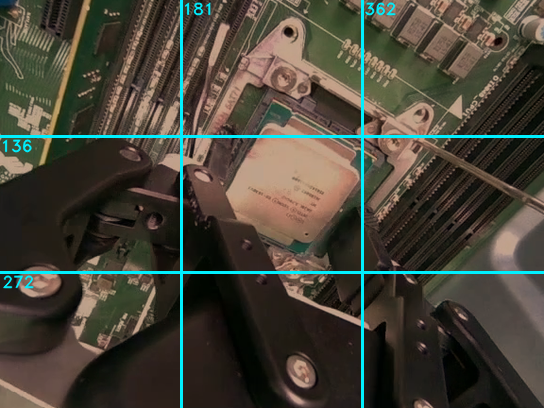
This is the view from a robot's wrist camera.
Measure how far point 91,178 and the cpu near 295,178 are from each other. 0.075 m
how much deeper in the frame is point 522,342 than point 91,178 0.047 m
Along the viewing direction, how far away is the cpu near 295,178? 0.142 m
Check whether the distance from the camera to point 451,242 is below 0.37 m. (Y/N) Y
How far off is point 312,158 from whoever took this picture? 0.138 m
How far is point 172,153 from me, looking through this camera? 0.145 m
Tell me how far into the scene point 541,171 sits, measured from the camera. 0.146 m
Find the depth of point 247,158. 0.139 m
